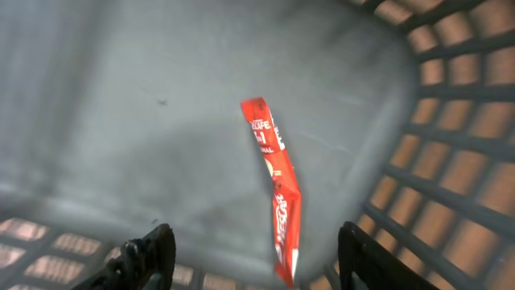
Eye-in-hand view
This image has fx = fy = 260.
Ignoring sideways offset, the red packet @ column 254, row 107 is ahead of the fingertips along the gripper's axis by 120 mm.
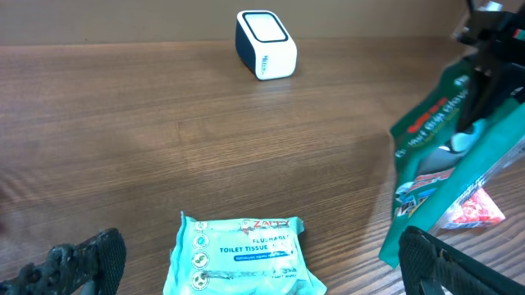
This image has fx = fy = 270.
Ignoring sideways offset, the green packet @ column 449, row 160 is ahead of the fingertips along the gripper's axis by 158 mm.
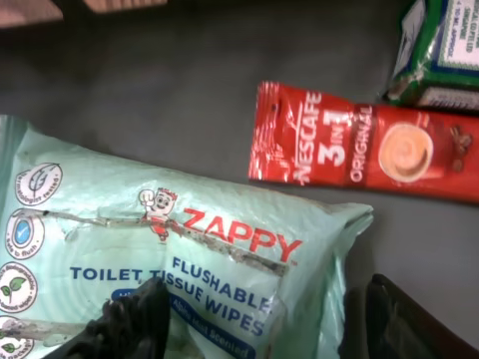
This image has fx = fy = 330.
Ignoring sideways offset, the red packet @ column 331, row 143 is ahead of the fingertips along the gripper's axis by 31 mm.
